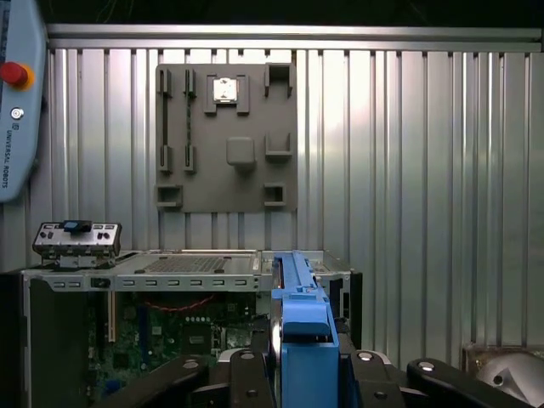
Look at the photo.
closest to cam between the spot at (235, 142) and the spot at (140, 240)?
(A) the spot at (140, 240)
(B) the spot at (235, 142)
B

Given 30 inches, is the spot at (359, 115) nearer the camera than that?
(A) No
(B) Yes
B

Please verify whether the lens is less than 30 inches from the pendant at (17, 127).
(A) Yes
(B) No
A

Tell me how far into the scene the spot at (525, 184) sits, measured from the camera.
(A) 11.8 inches
(B) 20.1 inches
B

Report the depth value at the spot at (472, 341).
(A) 28.2 inches
(B) 39.6 inches
(C) 20.1 inches
C

